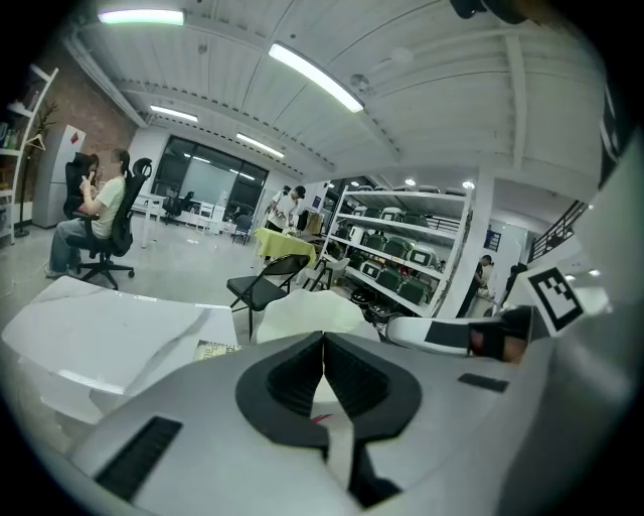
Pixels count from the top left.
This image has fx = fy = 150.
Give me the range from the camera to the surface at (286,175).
About 4.94 m

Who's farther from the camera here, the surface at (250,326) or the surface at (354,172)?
The surface at (354,172)

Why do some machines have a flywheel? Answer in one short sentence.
A flywheel stores rotational energy and helps keep the machine's speed steady.

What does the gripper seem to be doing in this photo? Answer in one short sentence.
The gripper seems to be holding a pale object between its black fingers.

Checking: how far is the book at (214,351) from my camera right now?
About 0.43 m

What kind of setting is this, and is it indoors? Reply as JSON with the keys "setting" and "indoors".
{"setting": "open workspace or office", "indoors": true}

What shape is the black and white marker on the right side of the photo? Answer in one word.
Square

